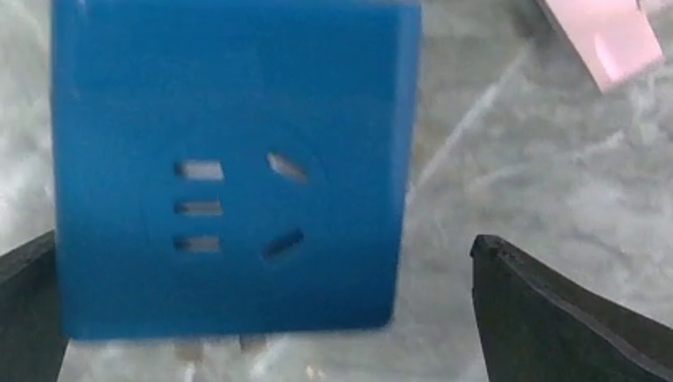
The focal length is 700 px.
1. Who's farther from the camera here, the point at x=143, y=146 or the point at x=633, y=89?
the point at x=633, y=89
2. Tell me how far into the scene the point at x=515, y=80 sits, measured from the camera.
185 mm
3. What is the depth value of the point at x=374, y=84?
113 mm
